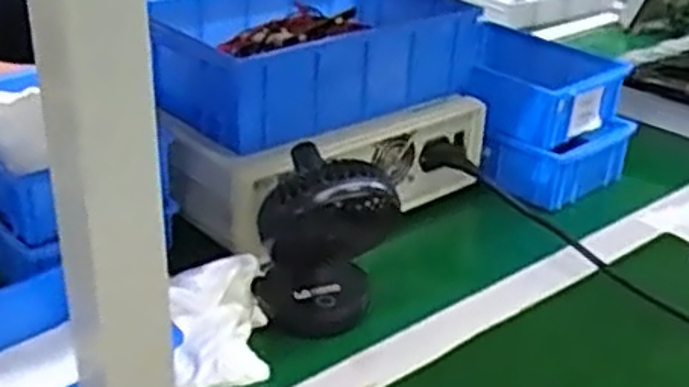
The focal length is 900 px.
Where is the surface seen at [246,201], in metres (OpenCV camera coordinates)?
(-0.078, 0.006, 0.720)

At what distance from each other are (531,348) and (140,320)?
0.32 metres

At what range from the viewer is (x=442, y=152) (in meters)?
0.85

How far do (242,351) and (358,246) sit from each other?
126 millimetres

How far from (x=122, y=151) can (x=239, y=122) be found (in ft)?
0.99

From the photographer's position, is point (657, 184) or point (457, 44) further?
point (657, 184)

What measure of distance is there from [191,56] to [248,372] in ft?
0.92

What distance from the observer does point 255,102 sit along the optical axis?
28.74 inches

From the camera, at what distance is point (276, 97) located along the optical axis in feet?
2.43

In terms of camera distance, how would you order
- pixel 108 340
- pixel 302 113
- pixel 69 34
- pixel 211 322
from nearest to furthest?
pixel 69 34
pixel 108 340
pixel 211 322
pixel 302 113

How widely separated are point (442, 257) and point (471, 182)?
0.08 m

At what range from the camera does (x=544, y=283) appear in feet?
2.41

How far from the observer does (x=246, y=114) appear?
0.73m

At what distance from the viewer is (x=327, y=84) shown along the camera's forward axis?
2.507 feet

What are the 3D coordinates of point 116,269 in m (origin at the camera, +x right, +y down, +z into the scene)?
(-0.113, 0.037, 0.447)

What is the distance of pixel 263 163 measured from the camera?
0.72 metres

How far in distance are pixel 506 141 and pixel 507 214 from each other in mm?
74

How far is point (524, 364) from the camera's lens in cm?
64.6

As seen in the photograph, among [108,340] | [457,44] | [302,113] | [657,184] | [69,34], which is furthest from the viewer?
[657,184]

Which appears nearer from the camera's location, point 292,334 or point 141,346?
point 141,346

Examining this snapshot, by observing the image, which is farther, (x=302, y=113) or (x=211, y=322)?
(x=302, y=113)

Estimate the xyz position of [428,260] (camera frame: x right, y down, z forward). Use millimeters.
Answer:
(80, 64, 862)

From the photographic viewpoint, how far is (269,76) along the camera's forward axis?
0.73 m
